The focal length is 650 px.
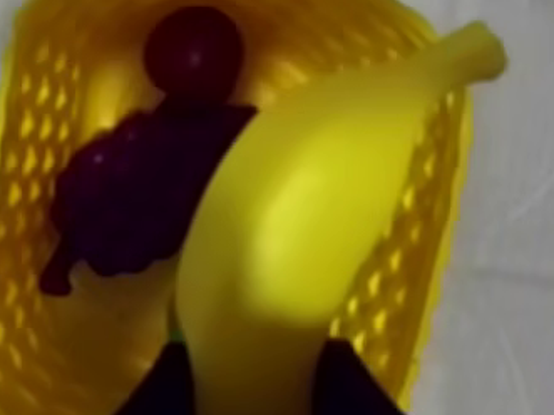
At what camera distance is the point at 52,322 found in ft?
0.927

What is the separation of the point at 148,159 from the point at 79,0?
7.5 centimetres

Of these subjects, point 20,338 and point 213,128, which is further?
point 213,128

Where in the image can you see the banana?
[303,235]

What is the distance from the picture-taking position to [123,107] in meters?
0.305

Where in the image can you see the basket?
(19, 117)

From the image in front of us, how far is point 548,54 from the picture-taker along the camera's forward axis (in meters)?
0.360

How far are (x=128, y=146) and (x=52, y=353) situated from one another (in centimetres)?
9.8

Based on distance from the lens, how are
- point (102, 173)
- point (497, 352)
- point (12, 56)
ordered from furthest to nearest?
1. point (497, 352)
2. point (102, 173)
3. point (12, 56)

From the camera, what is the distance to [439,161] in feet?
0.858

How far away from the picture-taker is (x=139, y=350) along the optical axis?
308 mm

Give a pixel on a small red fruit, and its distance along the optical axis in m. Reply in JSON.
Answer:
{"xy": [191, 49], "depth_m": 0.275}

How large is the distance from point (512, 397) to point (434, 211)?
19.4 cm

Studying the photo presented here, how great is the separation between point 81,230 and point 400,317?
0.143 meters

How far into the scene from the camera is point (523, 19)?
354 millimetres

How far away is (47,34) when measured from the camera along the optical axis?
0.230 m

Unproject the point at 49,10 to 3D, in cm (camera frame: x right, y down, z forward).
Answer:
(-8.2, -7.1, 21.8)

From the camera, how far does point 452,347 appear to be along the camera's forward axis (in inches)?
14.53

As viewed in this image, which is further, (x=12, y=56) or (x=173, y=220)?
(x=173, y=220)

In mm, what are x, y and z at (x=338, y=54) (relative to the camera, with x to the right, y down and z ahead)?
(29, -72, 301)
